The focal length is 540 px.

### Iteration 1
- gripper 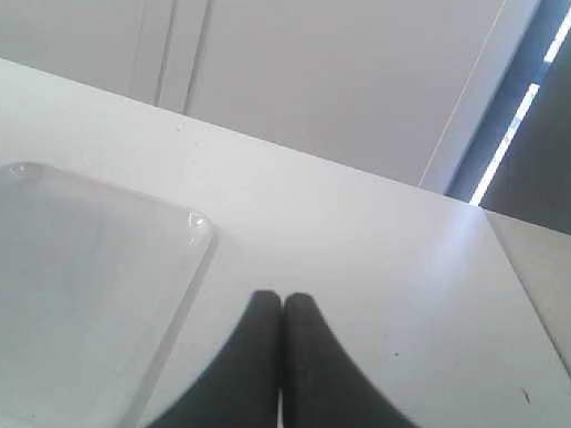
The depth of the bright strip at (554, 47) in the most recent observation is 68 centimetres.
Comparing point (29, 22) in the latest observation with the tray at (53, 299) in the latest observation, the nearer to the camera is the tray at (53, 299) in the latest observation.

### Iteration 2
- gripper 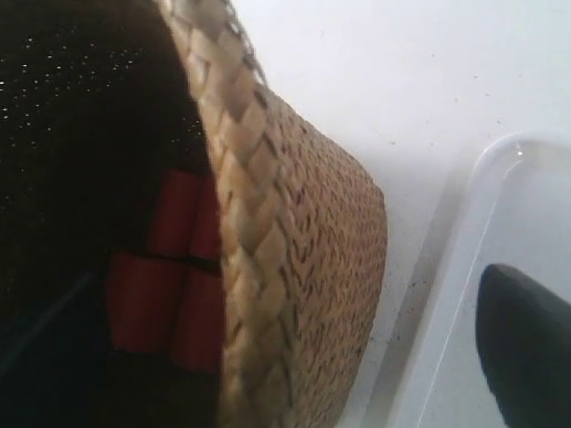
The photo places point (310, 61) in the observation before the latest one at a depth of 72 centimetres.
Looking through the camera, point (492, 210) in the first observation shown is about 78 centimetres away.
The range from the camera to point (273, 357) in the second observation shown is 9 centimetres.
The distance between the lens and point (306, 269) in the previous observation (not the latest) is 50 centimetres.
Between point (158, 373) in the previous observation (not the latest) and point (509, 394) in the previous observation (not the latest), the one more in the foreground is point (158, 373) in the previous observation (not the latest).
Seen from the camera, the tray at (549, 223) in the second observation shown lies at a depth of 30 centimetres.
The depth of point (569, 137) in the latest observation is 30 centimetres.
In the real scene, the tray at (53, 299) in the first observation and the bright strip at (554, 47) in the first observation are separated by 64 centimetres, point to point.
